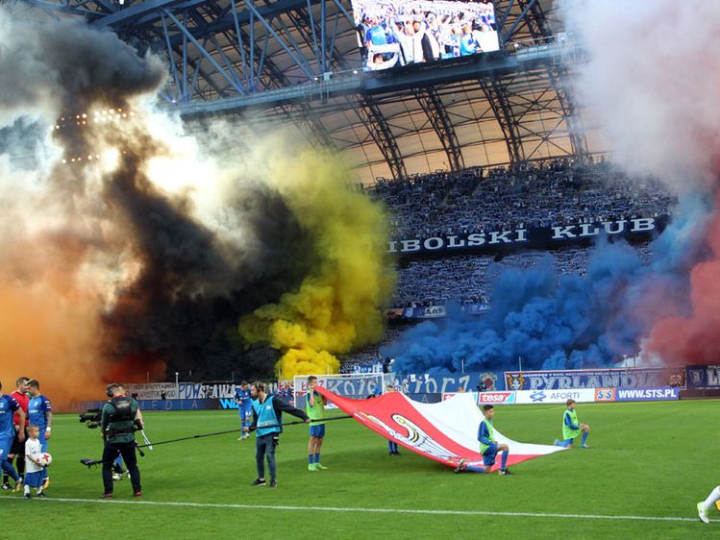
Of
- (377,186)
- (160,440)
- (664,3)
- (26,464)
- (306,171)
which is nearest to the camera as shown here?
(26,464)

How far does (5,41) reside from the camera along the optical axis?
1809 inches

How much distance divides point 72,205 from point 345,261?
17627 mm

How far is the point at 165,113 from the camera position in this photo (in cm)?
5116

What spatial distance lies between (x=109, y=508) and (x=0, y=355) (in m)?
42.8

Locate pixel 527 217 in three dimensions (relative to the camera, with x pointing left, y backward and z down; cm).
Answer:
(-1215, -6624, -381)

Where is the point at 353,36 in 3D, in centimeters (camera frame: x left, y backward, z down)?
(46, -6368, -1621)

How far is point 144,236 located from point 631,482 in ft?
132

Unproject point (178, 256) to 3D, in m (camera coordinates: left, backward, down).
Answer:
(10.34, -52.37, -0.79)

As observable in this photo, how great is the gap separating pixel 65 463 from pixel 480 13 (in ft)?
123

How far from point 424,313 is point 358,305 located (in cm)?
569

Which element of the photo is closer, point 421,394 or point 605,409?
point 605,409

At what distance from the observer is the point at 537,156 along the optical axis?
71266 mm

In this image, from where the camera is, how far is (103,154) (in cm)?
4901

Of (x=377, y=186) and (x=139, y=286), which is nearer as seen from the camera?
(x=139, y=286)

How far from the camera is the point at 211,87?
228 ft

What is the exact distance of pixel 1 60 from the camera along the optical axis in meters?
45.5

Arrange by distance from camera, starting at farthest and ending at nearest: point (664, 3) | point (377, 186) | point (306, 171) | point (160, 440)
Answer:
point (377, 186), point (306, 171), point (664, 3), point (160, 440)

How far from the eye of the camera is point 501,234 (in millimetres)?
64665

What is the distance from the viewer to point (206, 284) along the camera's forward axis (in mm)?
54658

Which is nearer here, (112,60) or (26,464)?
(26,464)

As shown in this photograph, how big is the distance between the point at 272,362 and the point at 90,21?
23881mm

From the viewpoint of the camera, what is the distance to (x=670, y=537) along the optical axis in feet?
35.0
